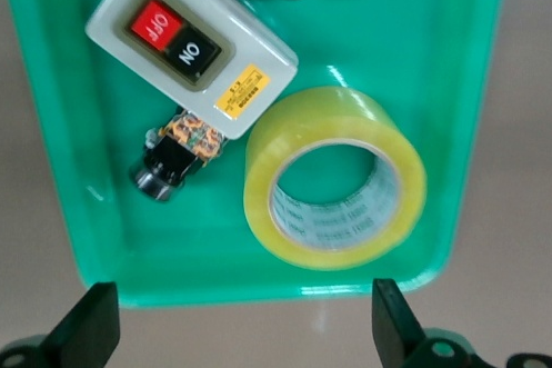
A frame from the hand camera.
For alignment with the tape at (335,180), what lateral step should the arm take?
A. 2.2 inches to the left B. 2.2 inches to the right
B
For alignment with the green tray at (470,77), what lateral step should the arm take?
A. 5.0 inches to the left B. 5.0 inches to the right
B
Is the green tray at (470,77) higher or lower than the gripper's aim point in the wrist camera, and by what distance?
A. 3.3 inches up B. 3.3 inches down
A
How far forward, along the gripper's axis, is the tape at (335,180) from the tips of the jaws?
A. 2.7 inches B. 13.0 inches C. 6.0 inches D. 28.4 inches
C
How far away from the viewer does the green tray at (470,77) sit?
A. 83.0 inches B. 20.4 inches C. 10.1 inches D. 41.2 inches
C
